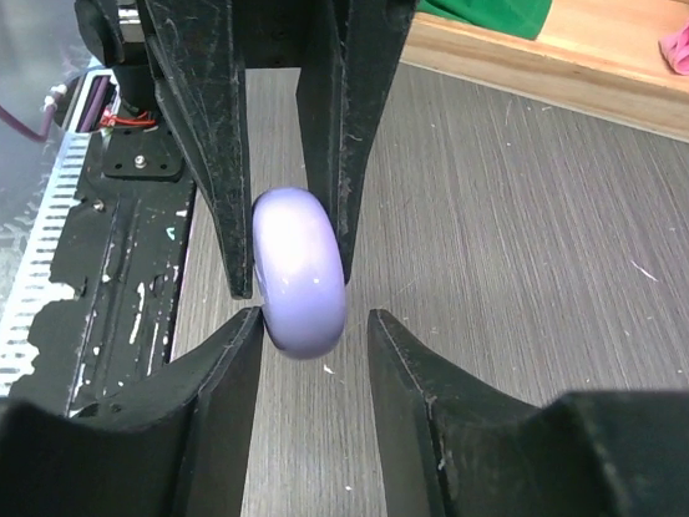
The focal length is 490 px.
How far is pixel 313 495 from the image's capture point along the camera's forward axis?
31.2 centimetres

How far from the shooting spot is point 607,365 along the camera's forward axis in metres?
0.366

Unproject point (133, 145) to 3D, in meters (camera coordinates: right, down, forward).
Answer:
(-0.191, -0.103, 0.434)

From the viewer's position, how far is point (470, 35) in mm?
467

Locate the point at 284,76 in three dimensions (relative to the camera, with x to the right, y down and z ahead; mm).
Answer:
(-62, -187, 500)

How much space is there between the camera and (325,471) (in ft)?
1.047

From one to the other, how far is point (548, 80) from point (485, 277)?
0.219 m

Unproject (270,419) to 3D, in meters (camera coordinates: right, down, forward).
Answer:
(-0.051, 0.110, 0.333)

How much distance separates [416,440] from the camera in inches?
2.80

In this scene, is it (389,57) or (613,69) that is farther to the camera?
(613,69)

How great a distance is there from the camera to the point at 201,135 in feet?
0.379

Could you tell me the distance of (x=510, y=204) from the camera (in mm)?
434

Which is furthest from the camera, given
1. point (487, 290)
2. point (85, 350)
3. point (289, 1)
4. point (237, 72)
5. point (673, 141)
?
point (673, 141)

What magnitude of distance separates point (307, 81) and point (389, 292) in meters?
0.248

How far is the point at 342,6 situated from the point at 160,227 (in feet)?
1.080

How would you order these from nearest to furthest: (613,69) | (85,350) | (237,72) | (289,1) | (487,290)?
1. (237,72)
2. (289,1)
3. (85,350)
4. (487,290)
5. (613,69)

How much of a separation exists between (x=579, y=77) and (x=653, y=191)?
0.405 ft

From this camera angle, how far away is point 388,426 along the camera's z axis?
104 millimetres

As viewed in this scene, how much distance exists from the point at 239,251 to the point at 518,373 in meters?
0.287

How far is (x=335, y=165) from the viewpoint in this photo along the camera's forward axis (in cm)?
13.0

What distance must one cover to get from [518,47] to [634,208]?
0.180 meters

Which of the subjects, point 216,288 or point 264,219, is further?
point 216,288
